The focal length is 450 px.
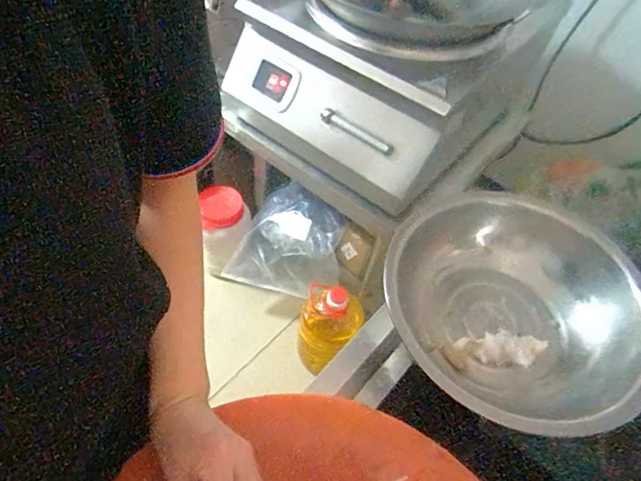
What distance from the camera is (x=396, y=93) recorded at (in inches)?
34.83

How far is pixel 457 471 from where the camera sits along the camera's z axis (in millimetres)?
401

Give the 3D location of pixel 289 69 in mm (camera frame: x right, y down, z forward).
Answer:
(-69, -377, 1006)

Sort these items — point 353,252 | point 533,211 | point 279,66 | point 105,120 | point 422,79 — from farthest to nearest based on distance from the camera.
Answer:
point 353,252 > point 279,66 > point 422,79 > point 533,211 > point 105,120

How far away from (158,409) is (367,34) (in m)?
0.832

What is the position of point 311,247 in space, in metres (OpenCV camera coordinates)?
(-0.025, 0.019, 1.271)

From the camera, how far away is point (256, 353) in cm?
138.5

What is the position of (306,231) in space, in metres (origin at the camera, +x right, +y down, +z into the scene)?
(-0.041, -0.024, 1.263)

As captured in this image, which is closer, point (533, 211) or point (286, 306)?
point (533, 211)

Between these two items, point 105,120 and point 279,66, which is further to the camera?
point 279,66

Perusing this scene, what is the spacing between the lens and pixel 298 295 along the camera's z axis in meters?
1.315

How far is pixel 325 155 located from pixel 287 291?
0.480 meters

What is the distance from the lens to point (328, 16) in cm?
97.1

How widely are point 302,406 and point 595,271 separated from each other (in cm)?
36.0

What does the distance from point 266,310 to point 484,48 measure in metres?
0.916

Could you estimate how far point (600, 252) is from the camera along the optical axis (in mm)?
529

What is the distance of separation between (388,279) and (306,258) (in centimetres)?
84.4

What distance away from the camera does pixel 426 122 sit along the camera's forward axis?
0.857 metres

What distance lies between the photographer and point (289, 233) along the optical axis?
1285mm

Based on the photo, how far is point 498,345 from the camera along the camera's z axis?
0.526 m

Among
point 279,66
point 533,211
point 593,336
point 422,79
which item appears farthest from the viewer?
point 279,66

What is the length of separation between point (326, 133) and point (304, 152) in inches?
3.17

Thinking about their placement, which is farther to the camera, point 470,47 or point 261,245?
point 261,245
